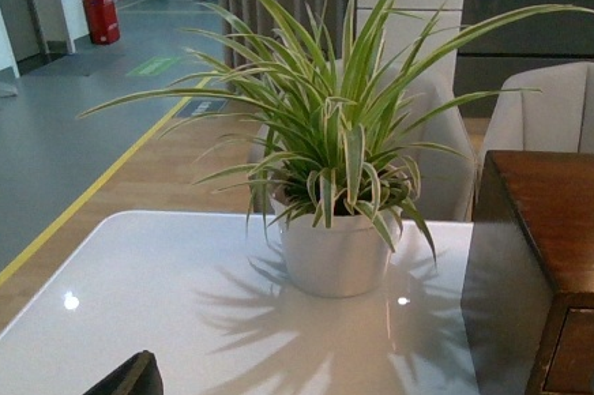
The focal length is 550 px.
Compute the distance along the gripper's forward axis from the finger tips to the drawer seen at column 590, row 330.
a: 11.1 cm b: 20.6 cm
Answer:
b
How much do the fingers need to go left or right to get in line with the drawer seen at column 590, row 330?
a: left 16.8 cm b: right 16.8 cm
Answer:
b
